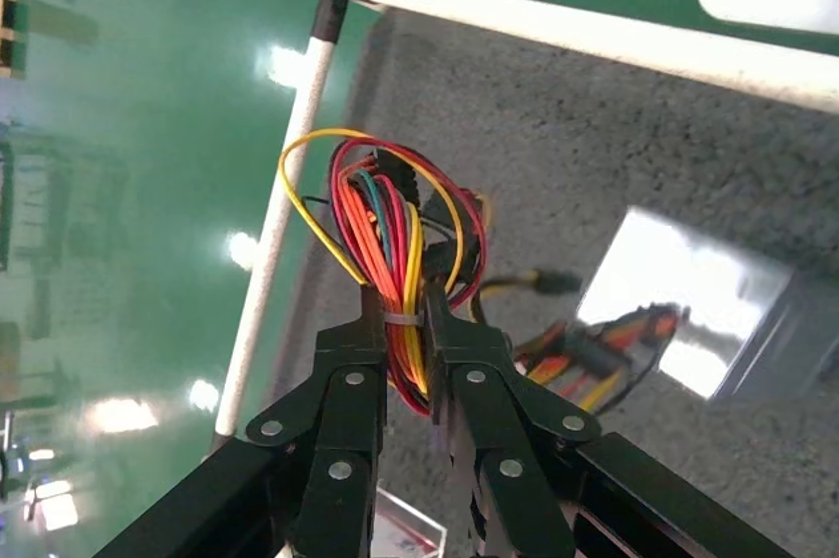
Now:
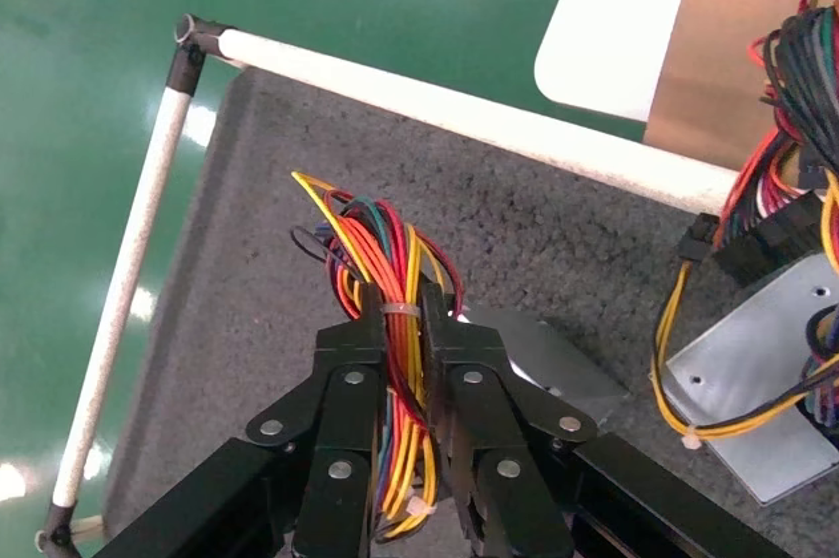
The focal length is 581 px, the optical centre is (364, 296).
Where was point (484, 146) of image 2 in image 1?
[656, 76]
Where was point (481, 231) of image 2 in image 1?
[651, 167]
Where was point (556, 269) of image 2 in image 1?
[739, 204]
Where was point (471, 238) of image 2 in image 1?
[638, 175]
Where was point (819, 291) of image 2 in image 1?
out of view
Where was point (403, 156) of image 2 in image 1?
[561, 92]
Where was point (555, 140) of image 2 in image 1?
[758, 66]
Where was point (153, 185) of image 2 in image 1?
[301, 135]
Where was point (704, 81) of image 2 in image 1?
out of view
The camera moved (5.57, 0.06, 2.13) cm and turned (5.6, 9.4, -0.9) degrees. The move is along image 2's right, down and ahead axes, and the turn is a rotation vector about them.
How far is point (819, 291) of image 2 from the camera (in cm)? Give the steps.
In image 1: out of view, so can't triangulate
Depth: about 22.3 cm
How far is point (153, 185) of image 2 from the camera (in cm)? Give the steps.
In image 1: (301, 135)
Lens distortion: small
Without the rotation = (301, 135) rotated by (-5.6, -9.4, 0.9) degrees = (207, 189)
Disparity in x = 207 - 153 = 54 px
Pixels from centre = 207 - 364 = -157 px
Depth = (focal length * move right - pixels from centre * move ahead) / disparity = (581 * 5.57 - (-157) * 2.13) / 54 = (3236.17 - (-334.41)) / 54 = 3570.58 / 54 = 66.1 cm
